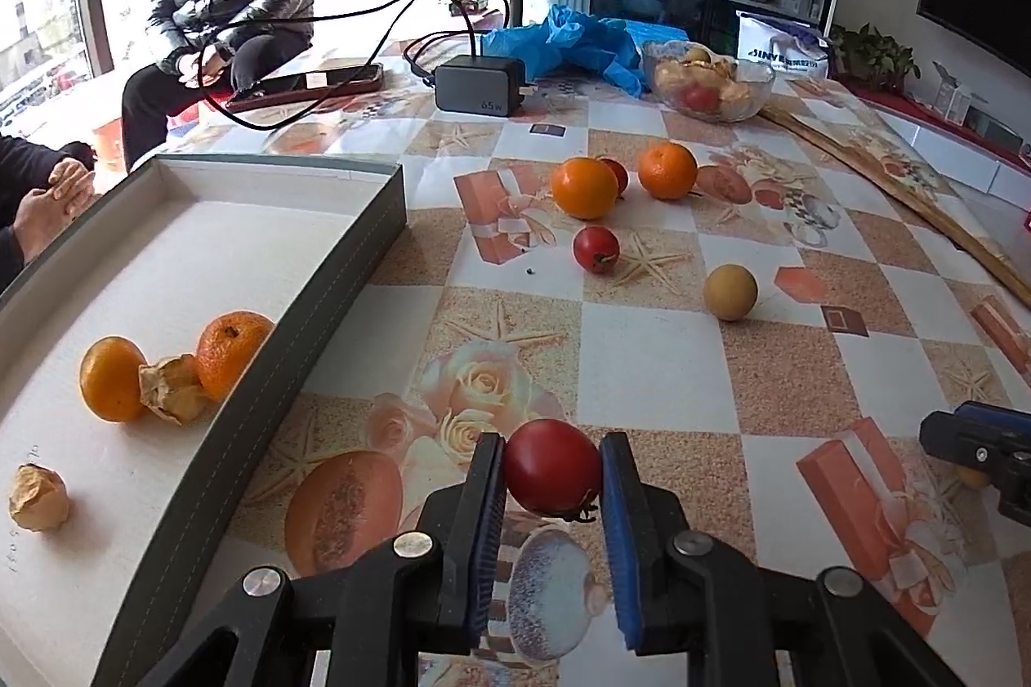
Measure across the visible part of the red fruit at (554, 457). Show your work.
Physical size: about 2.3 cm
Edges: (544, 517), (561, 420)
Size in pixels = sqrt((561 - 544)^2 + (517 - 420)^2) = 98 px
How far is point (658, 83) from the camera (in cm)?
39.3
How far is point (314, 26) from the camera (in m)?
1.290
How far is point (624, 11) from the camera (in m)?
1.617
